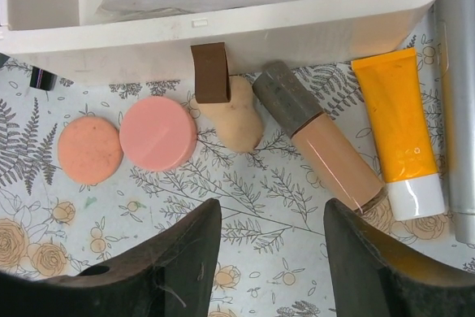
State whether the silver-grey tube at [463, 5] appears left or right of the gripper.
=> right
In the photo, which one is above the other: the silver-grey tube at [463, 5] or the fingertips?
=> the silver-grey tube at [463, 5]
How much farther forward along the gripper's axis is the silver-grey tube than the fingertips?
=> 13.6 cm
